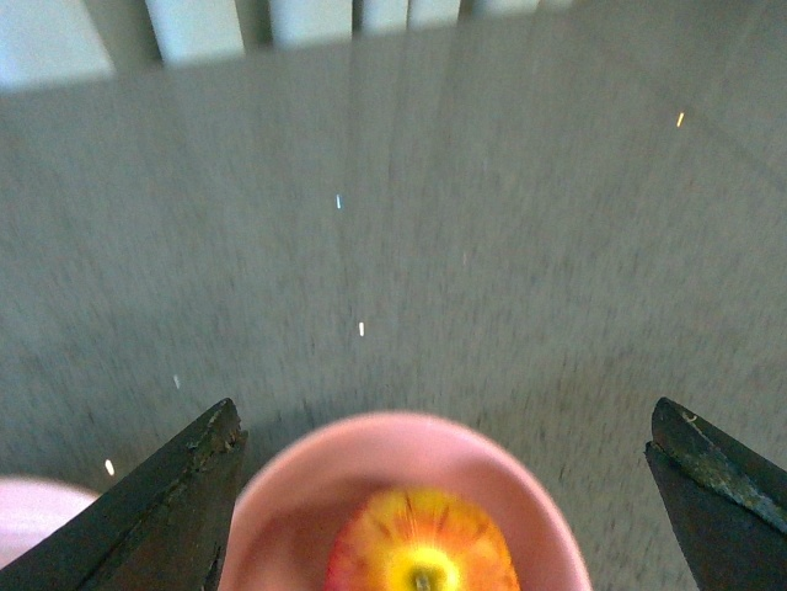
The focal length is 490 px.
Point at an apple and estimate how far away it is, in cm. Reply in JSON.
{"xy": [413, 538], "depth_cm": 15.9}
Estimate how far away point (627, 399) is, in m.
0.270
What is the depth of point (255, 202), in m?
0.331
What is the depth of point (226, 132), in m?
0.373
